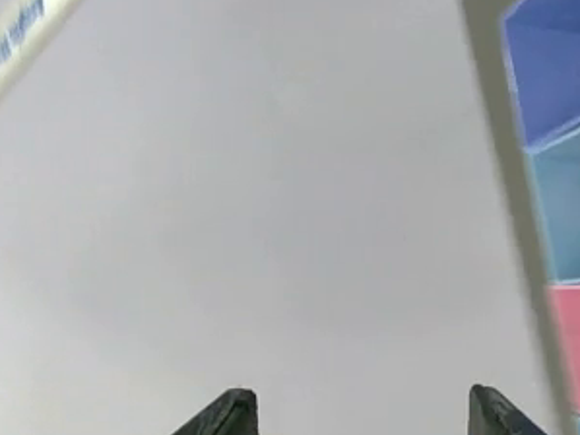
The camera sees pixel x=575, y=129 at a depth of 364 mm.
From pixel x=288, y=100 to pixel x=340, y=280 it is 155 mm.
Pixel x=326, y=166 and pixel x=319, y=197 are 27 mm apart.
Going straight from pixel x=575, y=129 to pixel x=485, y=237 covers 288 mm.
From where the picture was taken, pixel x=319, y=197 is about 636 mm away.
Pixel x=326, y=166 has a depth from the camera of 640 mm.
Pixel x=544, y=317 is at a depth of 604 mm.
